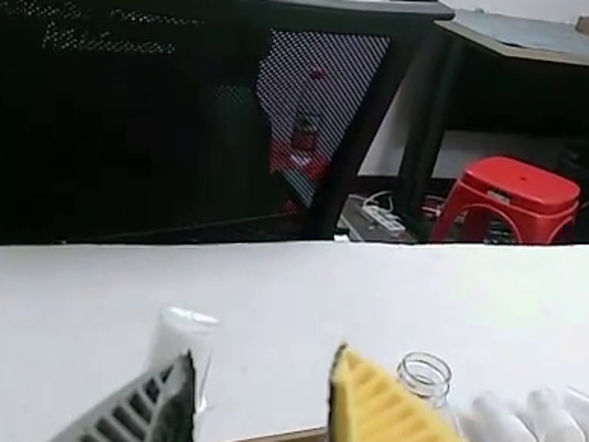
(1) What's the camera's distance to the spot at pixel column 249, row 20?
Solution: 0.549 m.
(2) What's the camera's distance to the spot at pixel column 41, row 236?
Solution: 0.658 m.
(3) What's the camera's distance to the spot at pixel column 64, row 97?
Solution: 0.572 m.
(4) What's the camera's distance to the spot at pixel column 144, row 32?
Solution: 0.543 m.
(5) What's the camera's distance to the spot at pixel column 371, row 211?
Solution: 2.231 m.
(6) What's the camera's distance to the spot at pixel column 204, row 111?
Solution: 0.612 m.
